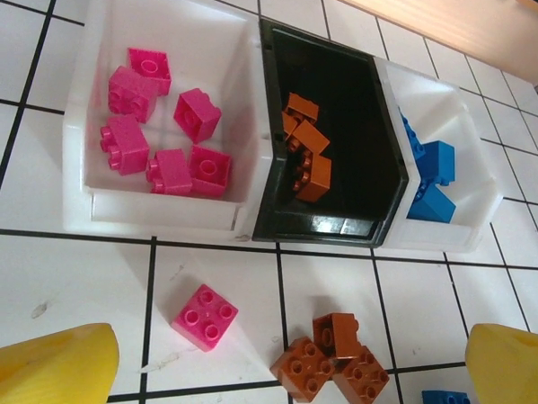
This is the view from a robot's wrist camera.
From the camera's view, is the claim 'the magenta-pink lego @ x=207, y=317 is not left of the small orange plastic brick @ x=302, y=369' mistaken? Yes
A point further along the ray from the magenta-pink lego @ x=207, y=317 past the small orange plastic brick @ x=302, y=369 lies on which side of the small orange plastic brick @ x=302, y=369, right or left? Right
